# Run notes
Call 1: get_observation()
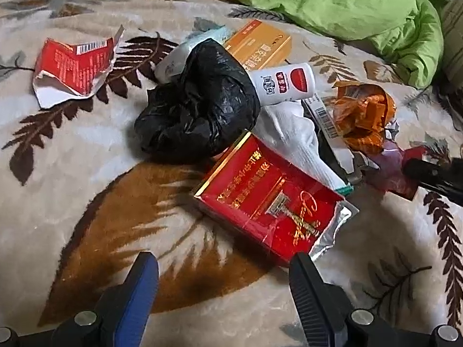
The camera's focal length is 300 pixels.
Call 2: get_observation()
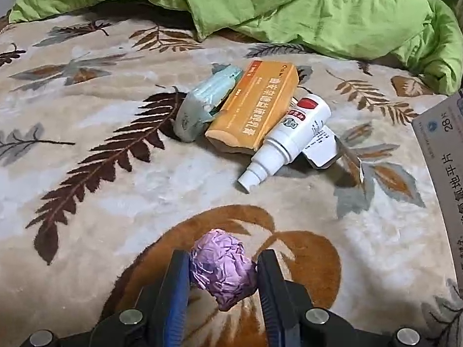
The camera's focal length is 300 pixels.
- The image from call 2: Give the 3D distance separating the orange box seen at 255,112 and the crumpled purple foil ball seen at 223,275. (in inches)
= 6.9
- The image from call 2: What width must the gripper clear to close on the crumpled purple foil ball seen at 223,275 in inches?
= 0.9
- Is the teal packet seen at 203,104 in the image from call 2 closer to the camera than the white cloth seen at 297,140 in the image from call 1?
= no
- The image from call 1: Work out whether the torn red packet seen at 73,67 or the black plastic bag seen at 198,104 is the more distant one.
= torn red packet
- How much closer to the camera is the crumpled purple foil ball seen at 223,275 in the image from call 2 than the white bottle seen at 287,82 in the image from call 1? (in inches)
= 4.4
